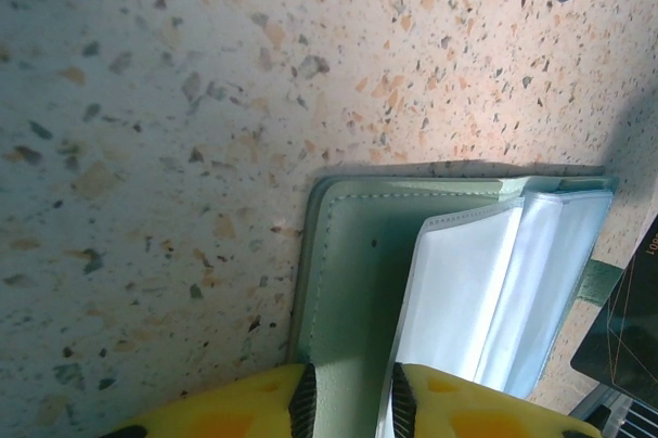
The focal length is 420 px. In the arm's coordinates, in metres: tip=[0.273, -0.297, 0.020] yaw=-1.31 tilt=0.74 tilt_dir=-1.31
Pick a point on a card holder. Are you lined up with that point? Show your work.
Card holder: pixel (347, 262)
Spot straight below the gripper: (334, 368)
Offset right in the picture ≈ 0.005 m
Offset up in the picture ≈ 0.026 m
Picture right, in the arm's axes = (cos(yaw), sin(yaw)) = (cos(-1.31), sin(-1.31)) = (0.258, -0.966)
Picture up, in the arm's axes = (-sin(yaw), cos(yaw)) = (0.966, 0.258)
Move = offset right · picture right + offset up · picture up = 0.005 · (0.258, -0.966) + 0.026 · (0.966, 0.258) = (0.026, 0.002) m
New position = tip + move = (0.273, -0.297) + (0.026, 0.002) = (0.299, -0.295) m
Length of the move = √(0.026² + 0.002²) = 0.026 m
Lined up (within 0.02 m)? 0.026 ≥ 0.02, so no
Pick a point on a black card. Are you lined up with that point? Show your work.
Black card: pixel (650, 306)
Spot straight below the gripper: (334, 368)
Offset right in the picture ≈ 0.125 m
Offset up in the picture ≈ -0.026 m, after correcting for the viewing angle (in raw pixels, the point is above the landing spot)
Picture right, in the arm's axes = (cos(yaw), sin(yaw)) = (cos(-1.31), sin(-1.31)) = (0.258, -0.966)
Picture up, in the arm's axes = (-sin(yaw), cos(yaw)) = (0.966, 0.258)
Move = offset right · picture right + offset up · picture up = 0.125 · (0.258, -0.966) + (-0.026) · (0.966, 0.258) = (0.007, -0.127) m
New position = tip + move = (0.273, -0.297) + (0.007, -0.127) = (0.280, -0.424) m
Length of the move = √(0.007² + (-0.127)²) = 0.127 m
Lined up (within 0.02 m)? 0.127 ≥ 0.02, so no
